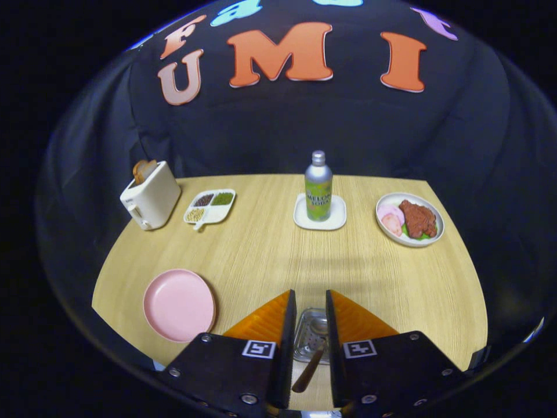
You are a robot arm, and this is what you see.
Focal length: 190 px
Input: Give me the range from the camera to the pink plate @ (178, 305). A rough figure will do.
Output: Around 34cm.
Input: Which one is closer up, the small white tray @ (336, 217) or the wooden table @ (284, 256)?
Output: The wooden table.
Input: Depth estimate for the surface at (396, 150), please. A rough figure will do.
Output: Around 60cm.
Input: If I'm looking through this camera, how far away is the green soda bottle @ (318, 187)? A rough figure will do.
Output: Around 41cm.
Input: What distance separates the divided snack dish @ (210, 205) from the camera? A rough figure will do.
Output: Around 62cm.
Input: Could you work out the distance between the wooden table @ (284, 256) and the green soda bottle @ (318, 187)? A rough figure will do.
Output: Around 20cm.
